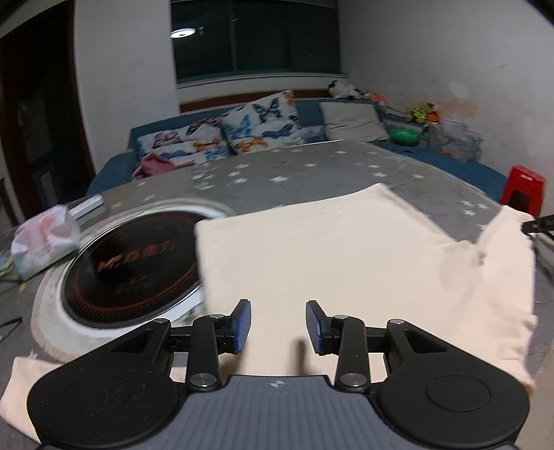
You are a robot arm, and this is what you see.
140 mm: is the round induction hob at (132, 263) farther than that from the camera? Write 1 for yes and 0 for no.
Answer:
1
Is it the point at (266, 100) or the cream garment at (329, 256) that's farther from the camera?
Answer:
the point at (266, 100)
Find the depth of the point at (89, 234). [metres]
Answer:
0.348 m
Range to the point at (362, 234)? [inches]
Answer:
11.2 in
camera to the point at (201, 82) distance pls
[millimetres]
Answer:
2039 mm
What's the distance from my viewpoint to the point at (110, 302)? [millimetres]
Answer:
228 mm
